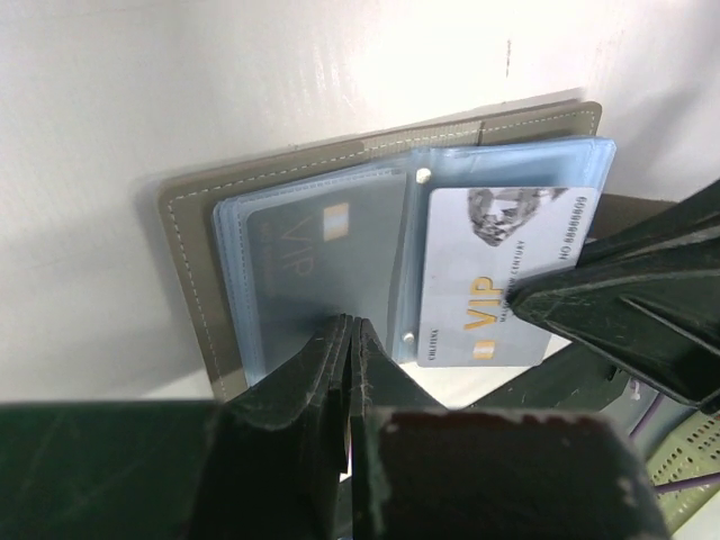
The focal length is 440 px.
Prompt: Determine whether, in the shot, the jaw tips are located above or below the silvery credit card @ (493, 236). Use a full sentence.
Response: In the shot, the jaw tips are below the silvery credit card @ (493, 236).

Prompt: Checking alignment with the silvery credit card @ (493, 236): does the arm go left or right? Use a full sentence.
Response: The lateral correction needed for the silvery credit card @ (493, 236) is to the right.

